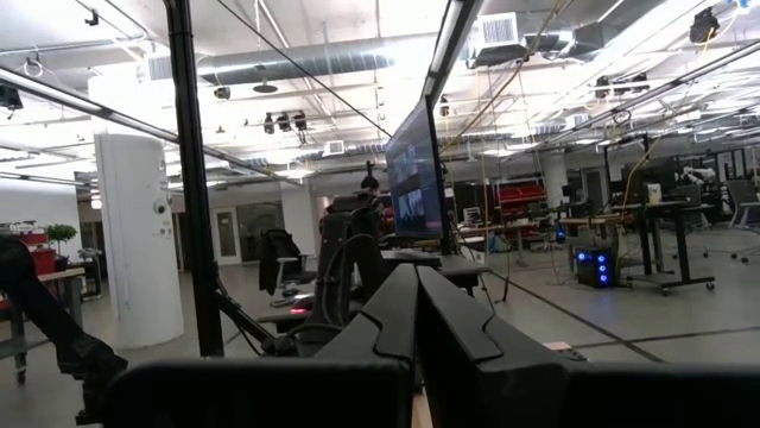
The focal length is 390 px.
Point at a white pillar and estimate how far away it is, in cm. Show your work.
Pixel: (552, 161)
Opposite edges: (552, 155), (559, 204)
Apparent span = sqrt((559 - 552)^2 + (204 - 155)^2) = 49 px
Actual span: about 69.7 cm
Distance = focal length * actual span / apparent span = 390 * 69.7 / 49 = 554.8 cm
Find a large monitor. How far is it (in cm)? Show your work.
Pixel: (416, 178)
Opposite edges: (407, 116), (423, 236)
Apparent span = sqrt((423 - 407)^2 + (236 - 116)^2) = 121 px
Actual span: about 41.6 cm
Distance = focal length * actual span / apparent span = 390 * 41.6 / 121 = 134.1 cm
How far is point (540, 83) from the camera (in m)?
4.945
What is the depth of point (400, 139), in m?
1.440
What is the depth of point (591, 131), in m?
5.335
